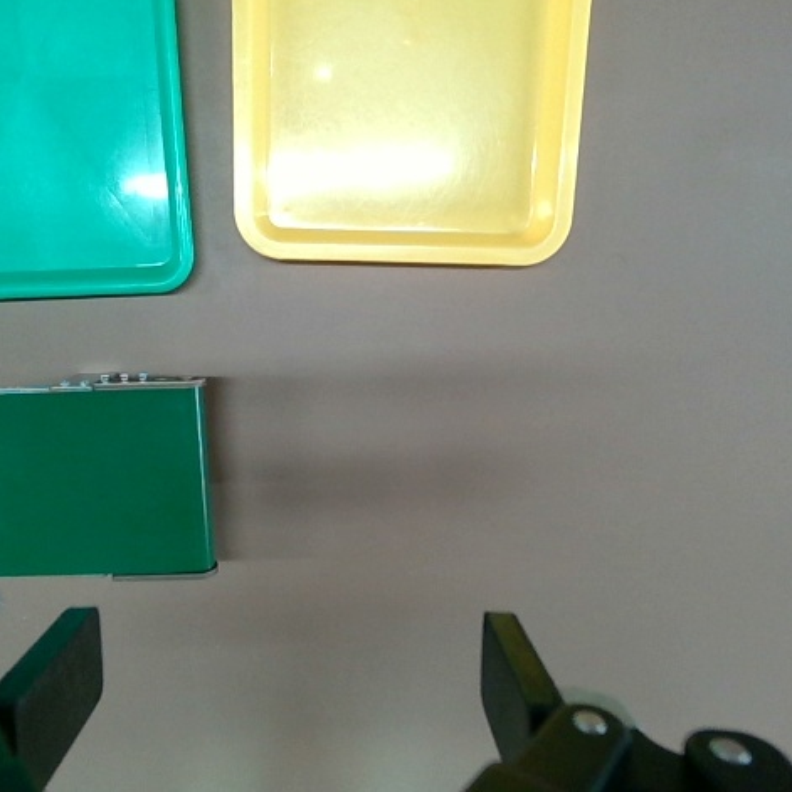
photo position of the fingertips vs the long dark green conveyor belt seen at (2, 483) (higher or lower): lower
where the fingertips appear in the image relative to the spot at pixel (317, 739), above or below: above
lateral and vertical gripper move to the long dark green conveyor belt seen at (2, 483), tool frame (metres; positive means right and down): [-0.246, 0.050]
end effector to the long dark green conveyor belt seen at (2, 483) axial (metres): 0.332
